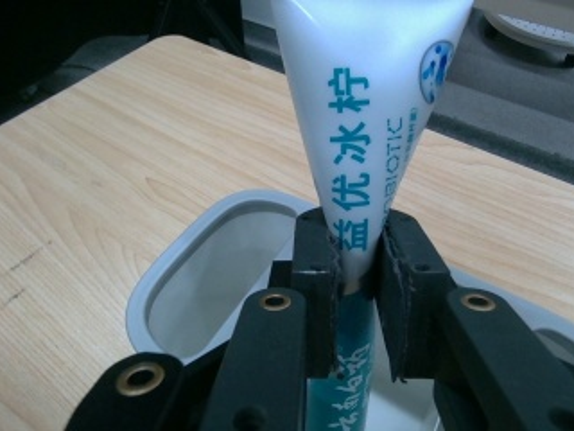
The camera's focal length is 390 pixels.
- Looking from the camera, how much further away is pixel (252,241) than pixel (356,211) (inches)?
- 3.6 inches
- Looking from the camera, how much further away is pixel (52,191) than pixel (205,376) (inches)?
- 10.0 inches
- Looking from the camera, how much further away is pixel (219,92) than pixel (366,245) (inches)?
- 12.0 inches
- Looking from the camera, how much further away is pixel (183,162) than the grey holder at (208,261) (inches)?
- 6.7 inches
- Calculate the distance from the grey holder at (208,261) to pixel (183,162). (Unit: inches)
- 7.5 inches
